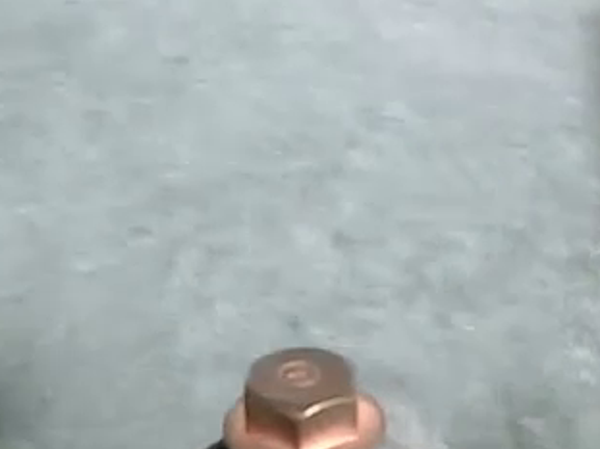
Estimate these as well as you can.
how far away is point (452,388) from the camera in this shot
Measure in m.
0.288 metres
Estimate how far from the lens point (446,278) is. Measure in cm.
31.3 centimetres
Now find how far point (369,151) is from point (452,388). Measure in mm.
105 millimetres
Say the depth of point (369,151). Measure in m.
0.347 metres
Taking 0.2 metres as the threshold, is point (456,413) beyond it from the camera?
yes
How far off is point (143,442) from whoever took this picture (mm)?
278 millimetres
